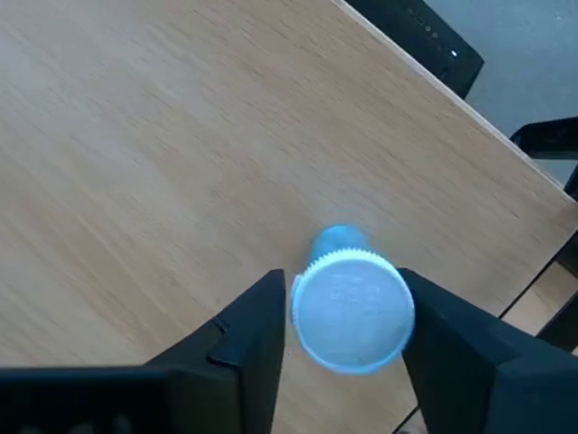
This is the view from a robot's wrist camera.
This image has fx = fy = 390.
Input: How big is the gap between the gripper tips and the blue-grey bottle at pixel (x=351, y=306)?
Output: Roughly 28 millimeters
